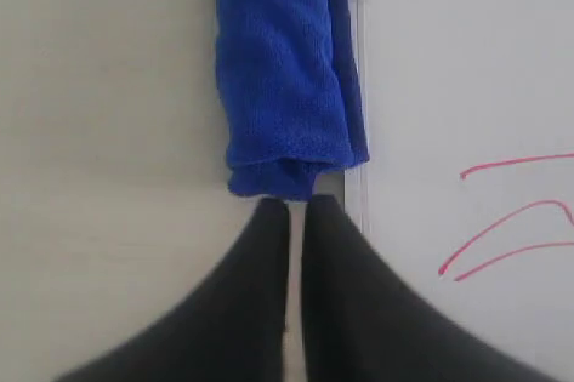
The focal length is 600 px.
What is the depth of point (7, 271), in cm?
31.4
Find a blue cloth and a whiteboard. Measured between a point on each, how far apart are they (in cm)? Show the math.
Blue cloth: at (279, 50), depth ≈ 31.0 cm
Whiteboard: at (519, 63), depth ≈ 35.9 cm
Offset in the image plane ≈ 14.2 cm
Depth offset = 35.9 - 31.0 = 4.9 cm
Straight-line distance = sqrt(offset in the image plane^2 + depth offset^2) = sqrt(14.2^2 + 4.9^2) = 15.0 cm
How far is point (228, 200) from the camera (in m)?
0.331
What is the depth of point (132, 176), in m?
0.329
